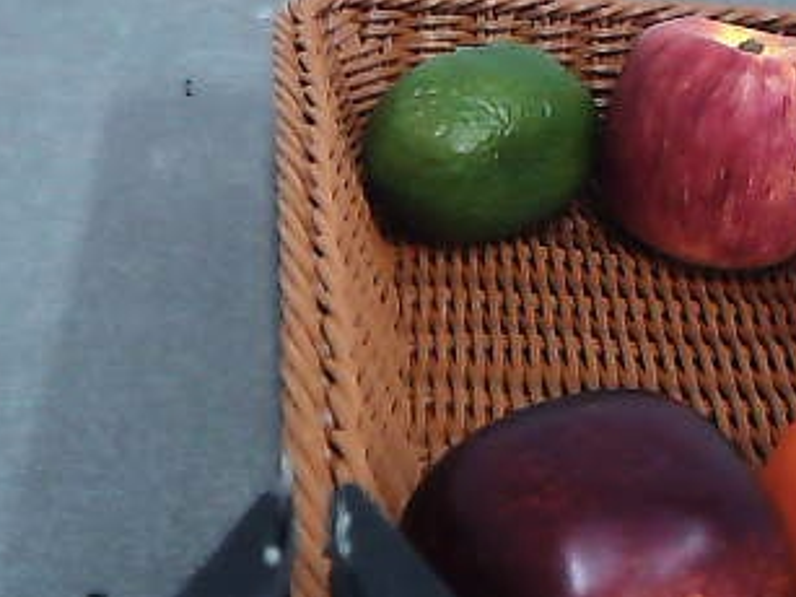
What would you say the width of the green round fruit seen at [480, 141] is?
1. 0.072 meters
2. 0.148 meters
1
Given the dark red fruit seen at [615, 554] and the red-yellow apple, return the one closer to the camera.
1. the red-yellow apple
2. the dark red fruit
2
How far from the camera would you say the green round fruit seen at [480, 141] is?
1. 0.636 meters
2. 0.333 meters
2
